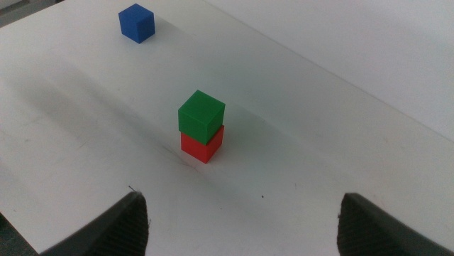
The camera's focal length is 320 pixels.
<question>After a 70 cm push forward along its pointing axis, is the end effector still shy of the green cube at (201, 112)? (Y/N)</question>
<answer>N</answer>
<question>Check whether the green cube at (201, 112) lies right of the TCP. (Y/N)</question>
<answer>N</answer>
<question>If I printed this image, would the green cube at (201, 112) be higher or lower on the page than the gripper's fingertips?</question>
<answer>higher</answer>
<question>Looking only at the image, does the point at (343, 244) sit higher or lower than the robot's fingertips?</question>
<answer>lower</answer>
